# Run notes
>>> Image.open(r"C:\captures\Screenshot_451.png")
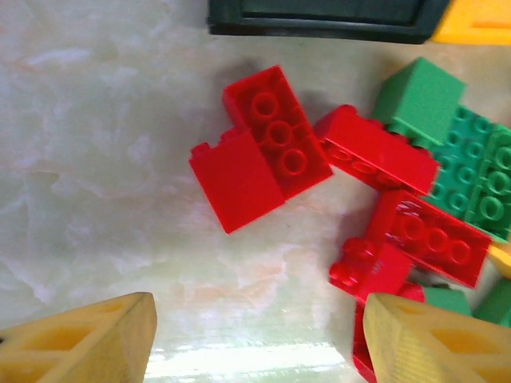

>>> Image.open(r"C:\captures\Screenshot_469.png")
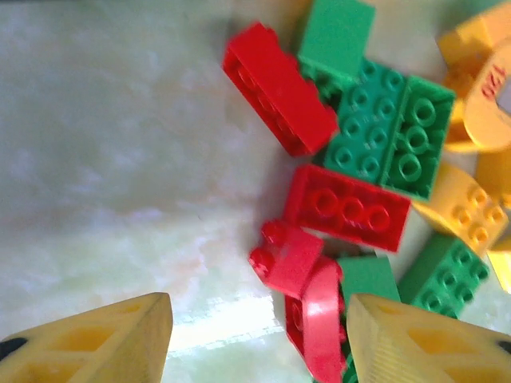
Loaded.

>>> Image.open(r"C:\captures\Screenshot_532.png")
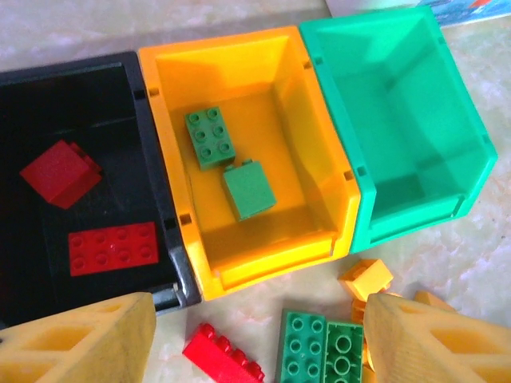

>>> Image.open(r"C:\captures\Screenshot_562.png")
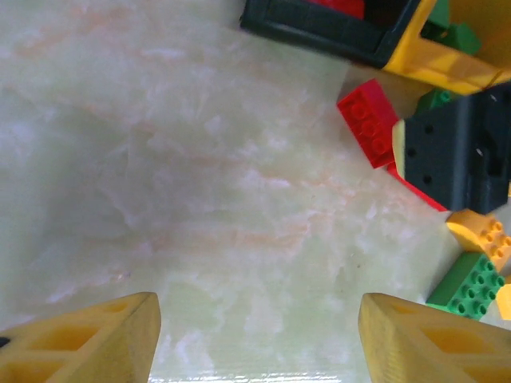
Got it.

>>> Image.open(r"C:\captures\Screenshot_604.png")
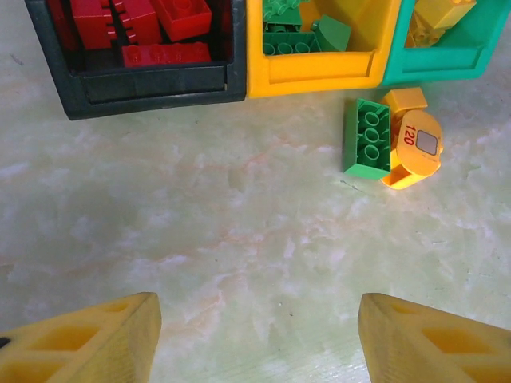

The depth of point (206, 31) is 241 millimetres.
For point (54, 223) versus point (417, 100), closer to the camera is point (54, 223).
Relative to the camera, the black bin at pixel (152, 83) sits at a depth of 207 millimetres.
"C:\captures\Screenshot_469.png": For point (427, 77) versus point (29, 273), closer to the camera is point (29, 273).
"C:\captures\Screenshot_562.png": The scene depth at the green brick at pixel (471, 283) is 250 millimetres.
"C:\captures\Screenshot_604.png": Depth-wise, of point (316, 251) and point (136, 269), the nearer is point (136, 269).
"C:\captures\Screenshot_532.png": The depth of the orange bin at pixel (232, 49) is 231 millimetres.
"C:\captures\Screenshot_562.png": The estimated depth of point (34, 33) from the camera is 196 millimetres.
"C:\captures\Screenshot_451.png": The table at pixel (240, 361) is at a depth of 170 millimetres.
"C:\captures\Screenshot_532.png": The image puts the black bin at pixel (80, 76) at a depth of 210 millimetres.
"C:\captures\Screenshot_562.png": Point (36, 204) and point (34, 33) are 109 millimetres apart.
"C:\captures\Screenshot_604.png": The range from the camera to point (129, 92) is 204 millimetres.
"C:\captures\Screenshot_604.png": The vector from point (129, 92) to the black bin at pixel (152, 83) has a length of 16 millimetres.
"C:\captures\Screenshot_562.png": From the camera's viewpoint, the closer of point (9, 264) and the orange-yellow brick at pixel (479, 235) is point (9, 264).
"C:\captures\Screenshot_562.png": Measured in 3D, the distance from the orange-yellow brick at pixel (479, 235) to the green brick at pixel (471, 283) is 42 millimetres.
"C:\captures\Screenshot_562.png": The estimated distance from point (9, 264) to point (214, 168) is 130 millimetres.
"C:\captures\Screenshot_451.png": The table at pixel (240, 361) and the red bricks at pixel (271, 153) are 114 millimetres apart.
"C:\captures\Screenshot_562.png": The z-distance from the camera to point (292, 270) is 224 millimetres.
